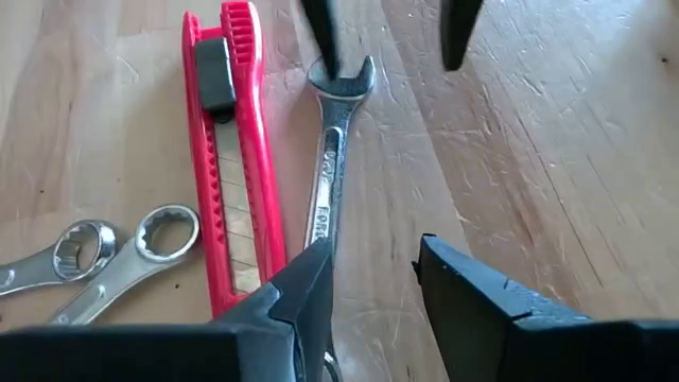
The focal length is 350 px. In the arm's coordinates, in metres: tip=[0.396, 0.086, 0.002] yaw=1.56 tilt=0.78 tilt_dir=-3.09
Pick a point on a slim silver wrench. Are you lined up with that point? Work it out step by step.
Slim silver wrench: pixel (138, 263)
Going straight down, the gripper lands at: (378, 259)
Gap right in the image ≈ -0.083 m
Gap up in the image ≈ -0.002 m
Image right, in the arm's axes = (cos(yaw), sin(yaw)) = (cos(1.56), sin(1.56)) = (0.011, 1.000)
Image up, in the arm's axes = (-sin(yaw), cos(yaw)) = (-1.000, 0.011)
Move = gap right × image right + gap up × image up = -0.083 × (0.011, 1.000) + (-0.002) × (-1.000, 0.011) = (0.001, -0.083) m
Target = tip + move = (0.396, 0.086) + (0.001, -0.083) = (0.397, 0.003) m
Distance to move = √(0.001² + (-0.083)²) = 0.083 m
Lined up (within 0.02 m)? 0.083 ≥ 0.02, so no
